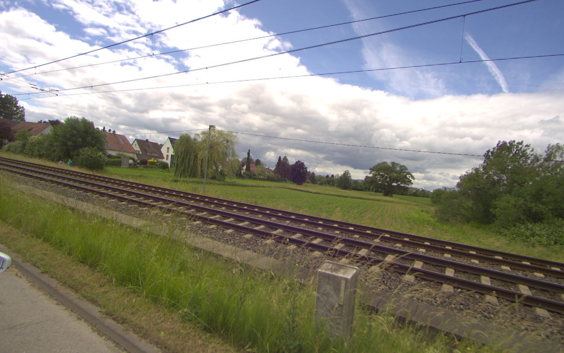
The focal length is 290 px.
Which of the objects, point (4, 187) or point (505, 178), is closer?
point (4, 187)

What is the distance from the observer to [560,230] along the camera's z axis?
70.1 feet

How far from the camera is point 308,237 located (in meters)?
8.56

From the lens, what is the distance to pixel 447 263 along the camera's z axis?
22.2ft

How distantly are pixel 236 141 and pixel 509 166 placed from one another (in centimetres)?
5222

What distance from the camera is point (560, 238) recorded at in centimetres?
2106

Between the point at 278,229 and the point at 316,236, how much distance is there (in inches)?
53.3

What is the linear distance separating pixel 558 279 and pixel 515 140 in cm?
3172

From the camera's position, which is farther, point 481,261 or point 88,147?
point 88,147

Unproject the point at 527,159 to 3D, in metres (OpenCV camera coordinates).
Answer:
(24.72, -2.44, 29.30)

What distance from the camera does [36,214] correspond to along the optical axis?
5.63m

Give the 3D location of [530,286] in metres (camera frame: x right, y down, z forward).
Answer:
(5.07, 2.00, 5.93)

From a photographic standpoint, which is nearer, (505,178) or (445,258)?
(445,258)

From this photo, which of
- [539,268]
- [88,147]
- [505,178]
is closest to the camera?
[539,268]

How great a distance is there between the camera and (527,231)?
77.1ft

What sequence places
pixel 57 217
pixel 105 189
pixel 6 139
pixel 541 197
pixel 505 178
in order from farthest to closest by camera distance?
pixel 6 139
pixel 505 178
pixel 541 197
pixel 105 189
pixel 57 217

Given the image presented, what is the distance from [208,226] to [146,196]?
19.7 ft

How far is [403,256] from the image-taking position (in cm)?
726

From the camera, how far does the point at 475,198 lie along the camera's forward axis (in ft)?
113

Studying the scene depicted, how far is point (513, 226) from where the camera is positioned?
25654 millimetres

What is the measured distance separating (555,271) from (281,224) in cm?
789

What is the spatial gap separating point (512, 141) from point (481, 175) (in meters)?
4.71

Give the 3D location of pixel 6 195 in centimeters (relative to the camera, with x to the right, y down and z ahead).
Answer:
(-578, 22, 605)
